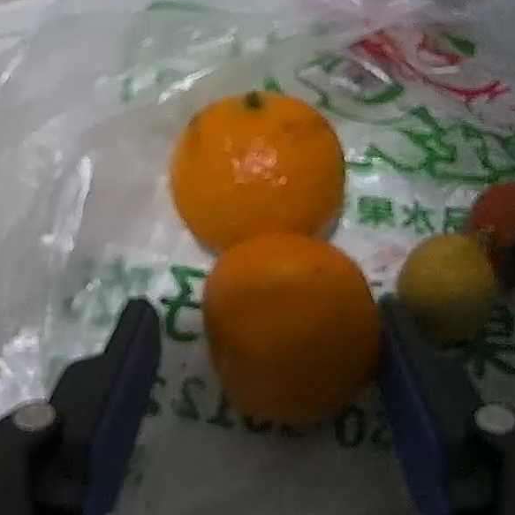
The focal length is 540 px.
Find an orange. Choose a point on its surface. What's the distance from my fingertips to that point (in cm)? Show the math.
Where the fingertips would meet: pixel (259, 322), depth ≈ 13.1 cm
Orange: pixel (287, 306), depth ≈ 10.1 cm
Forward = object depth - fingertip depth = 10.1 - 13.1 = -3.0 cm
Right of the fingertips ≈ 0.5 cm
Down from the fingertips ≈ -1.1 cm
Total distance = √(forward² + right² + down²) = √((-3.0)² + 0.5² + (-1.1)²) = 3.2 cm
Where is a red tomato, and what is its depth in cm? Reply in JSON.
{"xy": [512, 206], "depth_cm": 12.7}
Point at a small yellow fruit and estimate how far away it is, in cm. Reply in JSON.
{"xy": [449, 290], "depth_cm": 11.3}
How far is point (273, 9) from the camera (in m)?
0.140
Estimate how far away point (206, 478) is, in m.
0.110
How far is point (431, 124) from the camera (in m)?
0.159
